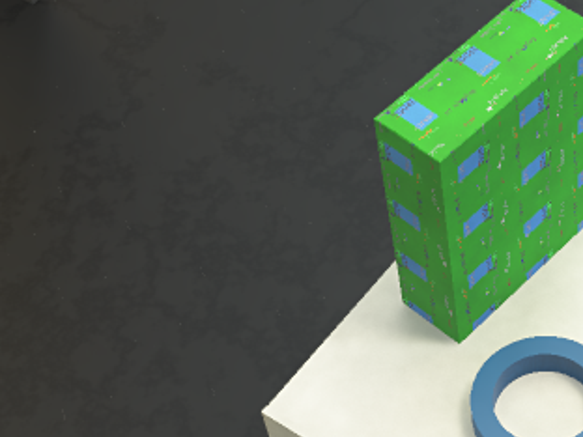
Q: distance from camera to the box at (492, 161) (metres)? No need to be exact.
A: Roughly 1.07 meters.
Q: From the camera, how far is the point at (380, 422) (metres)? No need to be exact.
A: Roughly 1.15 meters.
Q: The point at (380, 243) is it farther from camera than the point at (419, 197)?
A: Yes.
